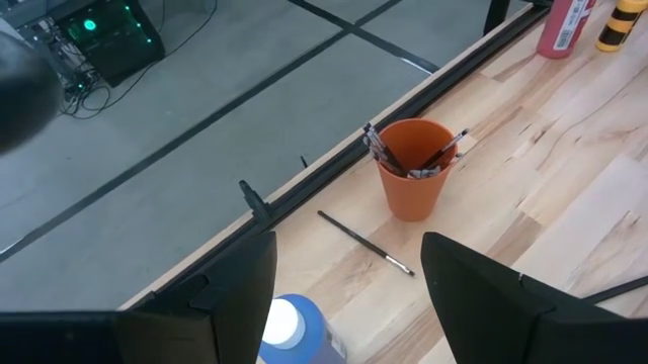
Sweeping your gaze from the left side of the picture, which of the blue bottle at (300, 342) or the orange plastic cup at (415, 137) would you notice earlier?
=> the blue bottle
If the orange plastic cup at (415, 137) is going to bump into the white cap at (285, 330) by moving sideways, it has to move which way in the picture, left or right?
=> left
